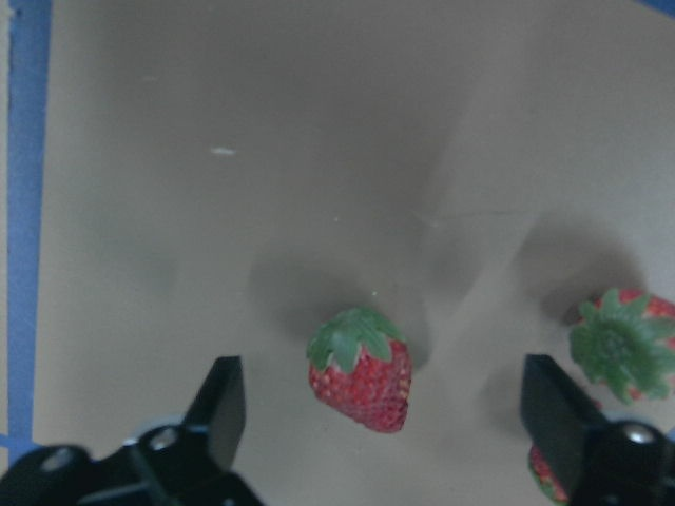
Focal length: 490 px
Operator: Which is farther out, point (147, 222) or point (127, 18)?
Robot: point (147, 222)
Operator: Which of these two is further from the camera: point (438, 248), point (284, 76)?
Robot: point (438, 248)
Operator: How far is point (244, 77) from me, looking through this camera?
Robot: approximately 12.0 cm
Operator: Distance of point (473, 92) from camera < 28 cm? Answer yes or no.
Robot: yes
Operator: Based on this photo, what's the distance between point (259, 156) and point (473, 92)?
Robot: approximately 5.6 cm
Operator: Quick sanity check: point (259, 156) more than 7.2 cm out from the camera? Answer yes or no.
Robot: yes
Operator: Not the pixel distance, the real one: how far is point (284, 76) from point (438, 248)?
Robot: approximately 6.4 cm
